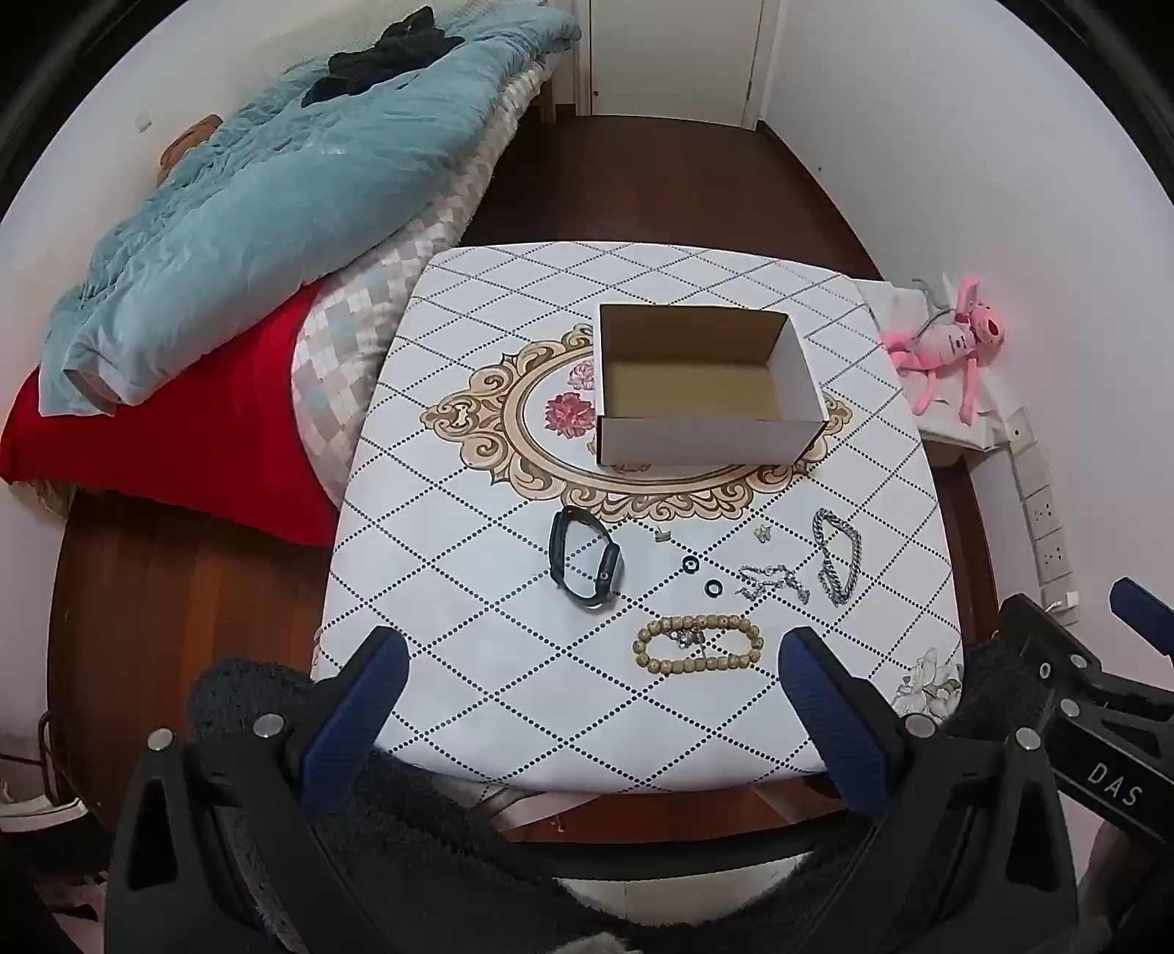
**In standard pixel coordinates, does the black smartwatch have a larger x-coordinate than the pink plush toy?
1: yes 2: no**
2

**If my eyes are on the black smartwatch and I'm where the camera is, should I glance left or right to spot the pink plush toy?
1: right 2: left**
1

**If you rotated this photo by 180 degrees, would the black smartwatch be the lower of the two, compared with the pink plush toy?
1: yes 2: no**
2

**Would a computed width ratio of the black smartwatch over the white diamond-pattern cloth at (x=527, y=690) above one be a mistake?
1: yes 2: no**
1

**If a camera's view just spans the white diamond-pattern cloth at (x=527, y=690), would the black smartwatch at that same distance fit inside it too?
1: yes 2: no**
1

